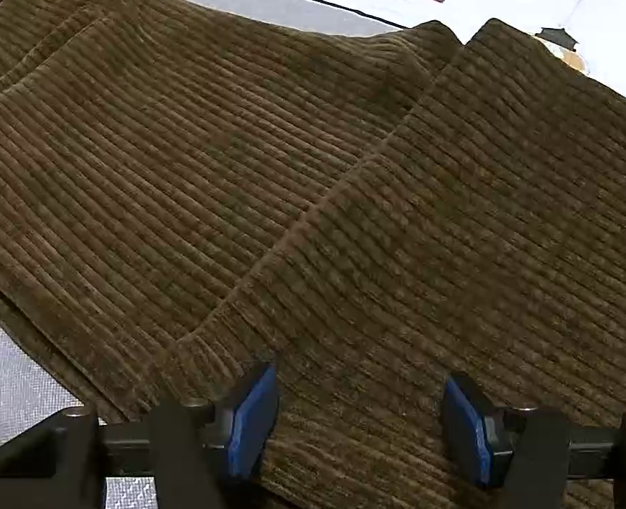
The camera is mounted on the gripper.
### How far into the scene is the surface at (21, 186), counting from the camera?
I'd estimate 22 centimetres.

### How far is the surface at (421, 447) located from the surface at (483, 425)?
That's roughly 7 centimetres.

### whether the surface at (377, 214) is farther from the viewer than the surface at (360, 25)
No

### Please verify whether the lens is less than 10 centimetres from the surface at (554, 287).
No

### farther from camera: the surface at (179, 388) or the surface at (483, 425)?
Farther: the surface at (179, 388)

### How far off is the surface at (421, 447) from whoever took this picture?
I'd estimate 15 centimetres.

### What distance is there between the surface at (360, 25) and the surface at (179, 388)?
Around 28 centimetres.

